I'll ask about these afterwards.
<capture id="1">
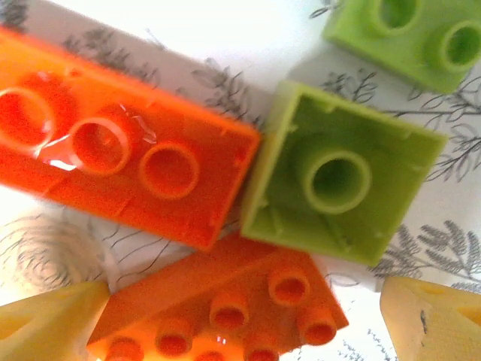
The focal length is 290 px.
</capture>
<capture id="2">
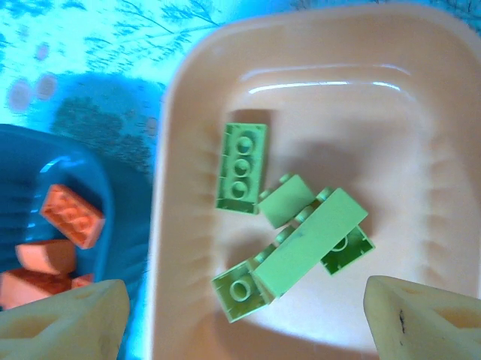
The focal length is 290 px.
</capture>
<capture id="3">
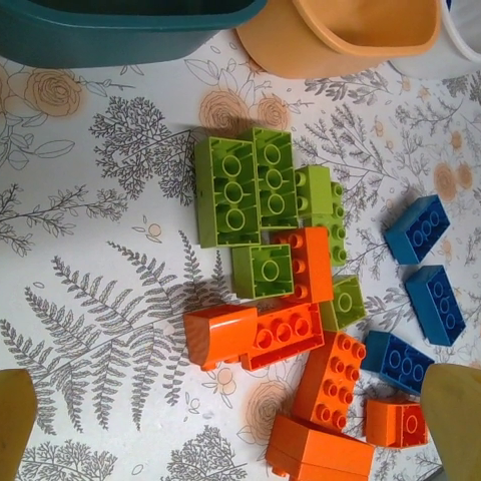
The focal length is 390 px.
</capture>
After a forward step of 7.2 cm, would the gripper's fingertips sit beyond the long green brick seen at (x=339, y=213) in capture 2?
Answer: yes
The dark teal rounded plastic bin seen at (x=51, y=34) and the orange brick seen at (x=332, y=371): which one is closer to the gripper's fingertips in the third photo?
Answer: dark teal rounded plastic bin
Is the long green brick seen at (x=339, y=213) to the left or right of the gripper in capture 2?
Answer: right
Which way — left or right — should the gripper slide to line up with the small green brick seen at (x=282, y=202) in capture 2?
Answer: right
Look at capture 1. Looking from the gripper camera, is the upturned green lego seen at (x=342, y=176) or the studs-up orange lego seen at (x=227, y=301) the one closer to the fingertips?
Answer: studs-up orange lego
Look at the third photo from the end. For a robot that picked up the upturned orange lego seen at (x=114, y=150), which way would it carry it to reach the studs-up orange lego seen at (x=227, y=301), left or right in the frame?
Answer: right
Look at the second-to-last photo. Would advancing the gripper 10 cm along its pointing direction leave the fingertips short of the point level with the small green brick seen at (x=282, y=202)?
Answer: no
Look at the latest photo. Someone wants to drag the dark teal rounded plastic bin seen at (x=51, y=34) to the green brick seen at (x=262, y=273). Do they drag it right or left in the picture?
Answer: right
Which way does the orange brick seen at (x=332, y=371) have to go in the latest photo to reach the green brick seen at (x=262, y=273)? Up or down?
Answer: up
